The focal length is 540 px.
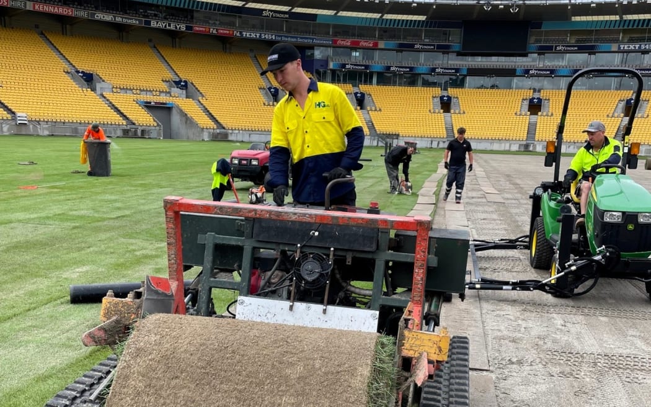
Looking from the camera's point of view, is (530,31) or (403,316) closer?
(403,316)

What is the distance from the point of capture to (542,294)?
223 inches

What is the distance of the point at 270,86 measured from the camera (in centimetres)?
4875

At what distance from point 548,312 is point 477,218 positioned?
5456 millimetres

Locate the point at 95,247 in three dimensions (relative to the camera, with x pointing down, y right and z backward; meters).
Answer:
(0.54, -2.78, -6.54)

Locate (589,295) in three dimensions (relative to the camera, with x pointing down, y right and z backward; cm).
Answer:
(95, 273, -559)

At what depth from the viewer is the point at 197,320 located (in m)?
2.67

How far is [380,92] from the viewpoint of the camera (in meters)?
50.7

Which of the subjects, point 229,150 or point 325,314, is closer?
point 325,314

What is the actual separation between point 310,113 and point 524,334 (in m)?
2.59

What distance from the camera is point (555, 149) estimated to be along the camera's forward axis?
6.60 m

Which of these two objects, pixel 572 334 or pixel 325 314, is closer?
pixel 325 314

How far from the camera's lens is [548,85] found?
49531mm

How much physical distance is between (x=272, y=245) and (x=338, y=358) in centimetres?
91

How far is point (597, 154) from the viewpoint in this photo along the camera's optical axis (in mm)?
6125

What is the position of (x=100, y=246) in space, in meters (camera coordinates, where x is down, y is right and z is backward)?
(0.53, -2.76, -6.61)

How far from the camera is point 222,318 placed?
2771 mm

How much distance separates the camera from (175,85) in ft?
143

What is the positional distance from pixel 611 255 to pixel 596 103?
46.9m

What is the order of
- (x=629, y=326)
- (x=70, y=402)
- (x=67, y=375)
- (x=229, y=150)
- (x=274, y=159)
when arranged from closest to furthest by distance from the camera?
1. (x=70, y=402)
2. (x=67, y=375)
3. (x=274, y=159)
4. (x=629, y=326)
5. (x=229, y=150)

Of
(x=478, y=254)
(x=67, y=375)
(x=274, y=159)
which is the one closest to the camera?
(x=67, y=375)

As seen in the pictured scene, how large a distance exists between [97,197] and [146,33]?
41.2m

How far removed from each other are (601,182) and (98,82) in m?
40.1
